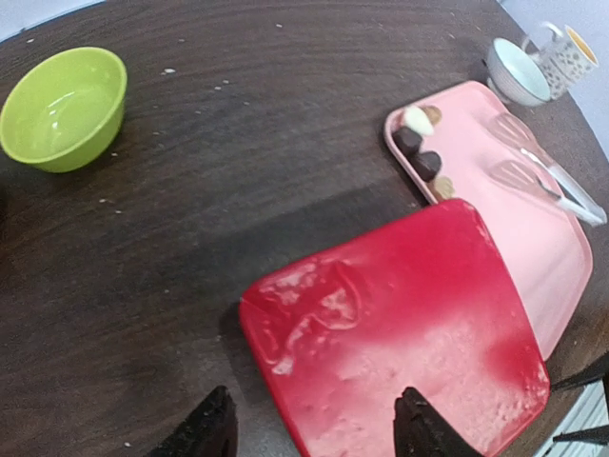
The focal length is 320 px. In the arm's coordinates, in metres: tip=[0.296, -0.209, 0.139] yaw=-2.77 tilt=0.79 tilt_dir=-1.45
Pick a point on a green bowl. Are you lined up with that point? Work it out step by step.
Green bowl: pixel (62, 113)
Going straight down, the gripper lands at: (284, 381)
Offset right in the picture ≈ -0.207 m
Offset up in the picture ≈ 0.192 m
Picture right, in the arm's axes = (cos(yaw), sin(yaw)) = (cos(-2.77), sin(-2.77)) = (-0.932, -0.363)
Picture up, in the arm's axes = (-sin(yaw), cos(yaw)) = (0.363, -0.932)
Move = offset right * picture right + offset up * picture up = -0.207 * (-0.932, -0.363) + 0.192 * (0.363, -0.932) = (0.263, -0.104) m
Target = tip + move = (0.296, -0.209) + (0.263, -0.104) = (0.559, -0.313) m
Length of the move = sqrt(0.263^2 + (-0.104)^2) = 0.283 m
Lined up (within 0.02 m)? 0.283 >= 0.02, so no
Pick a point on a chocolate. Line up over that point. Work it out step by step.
Chocolate: pixel (409, 142)
Going straight down, the gripper lands at: (284, 381)
Offset right in the picture ≈ 0.116 m
Offset up in the picture ≈ 0.198 m
Picture right, in the arm's axes = (cos(yaw), sin(yaw)) = (cos(-2.77), sin(-2.77)) = (-0.932, -0.363)
Picture up, in the arm's axes = (-sin(yaw), cos(yaw)) = (0.363, -0.932)
Move = offset right * picture right + offset up * picture up = 0.116 * (-0.932, -0.363) + 0.198 * (0.363, -0.932) = (-0.036, -0.227) m
Target = tip + move = (0.296, -0.209) + (-0.036, -0.227) = (0.260, -0.436) m
Length of the move = sqrt((-0.036)^2 + (-0.227)^2) = 0.230 m
Lined up already (within 0.02 m)? 0.230 >= 0.02, so no
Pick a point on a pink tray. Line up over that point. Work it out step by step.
Pink tray: pixel (540, 240)
Going straight down, the gripper lands at: (284, 381)
Offset right in the picture ≈ 0.309 m
Offset up in the picture ≈ 0.124 m
Picture right, in the arm's axes = (cos(yaw), sin(yaw)) = (cos(-2.77), sin(-2.77)) = (-0.932, -0.363)
Picture up, in the arm's axes = (-sin(yaw), cos(yaw)) = (0.363, -0.932)
Move = offset right * picture right + offset up * picture up = 0.309 * (-0.932, -0.363) + 0.124 * (0.363, -0.932) = (-0.243, -0.228) m
Target = tip + move = (0.296, -0.209) + (-0.243, -0.228) = (0.053, -0.437) m
Length of the move = sqrt((-0.243)^2 + (-0.228)^2) = 0.333 m
Lined up already (within 0.02 m)? 0.333 >= 0.02, so no
